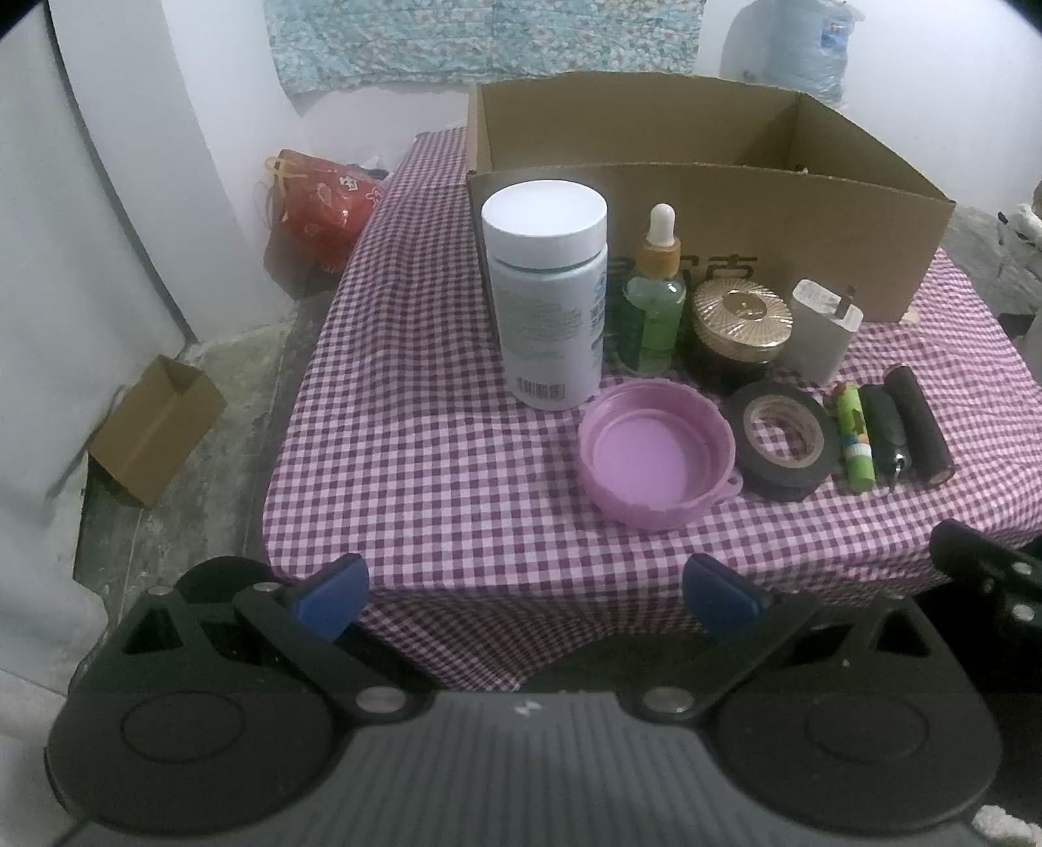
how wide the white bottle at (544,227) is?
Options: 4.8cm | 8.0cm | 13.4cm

4.8cm

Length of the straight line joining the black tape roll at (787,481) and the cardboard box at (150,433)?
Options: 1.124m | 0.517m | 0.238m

1.124m

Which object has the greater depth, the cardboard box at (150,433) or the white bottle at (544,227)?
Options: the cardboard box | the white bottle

the cardboard box

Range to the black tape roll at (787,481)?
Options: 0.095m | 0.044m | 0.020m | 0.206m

0.206m

